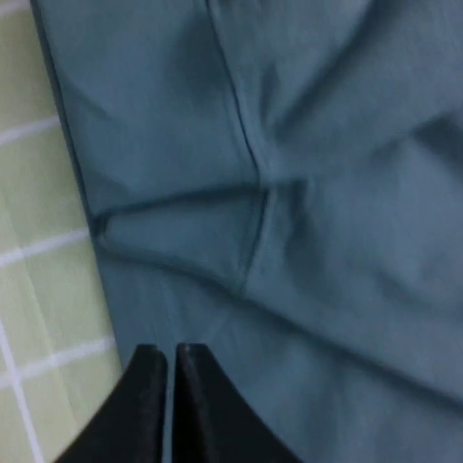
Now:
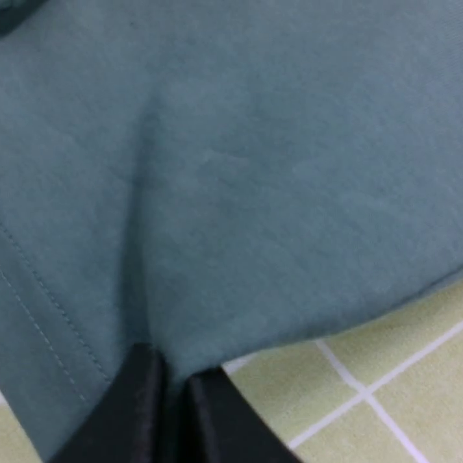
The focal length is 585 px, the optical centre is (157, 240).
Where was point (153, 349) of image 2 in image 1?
on the gripper
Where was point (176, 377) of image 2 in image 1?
on the gripper
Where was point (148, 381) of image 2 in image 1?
on the gripper
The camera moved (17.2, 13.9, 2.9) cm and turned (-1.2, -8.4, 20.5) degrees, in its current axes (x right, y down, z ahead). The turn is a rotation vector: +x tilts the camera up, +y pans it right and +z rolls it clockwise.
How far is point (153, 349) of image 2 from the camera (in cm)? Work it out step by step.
Match in image 1: it moves with the camera, so can't triangulate
Estimated depth ≈ 11.2 cm
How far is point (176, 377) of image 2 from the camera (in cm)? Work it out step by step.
Match in image 1: it moves with the camera, so can't triangulate
Estimated depth ≈ 10.4 cm
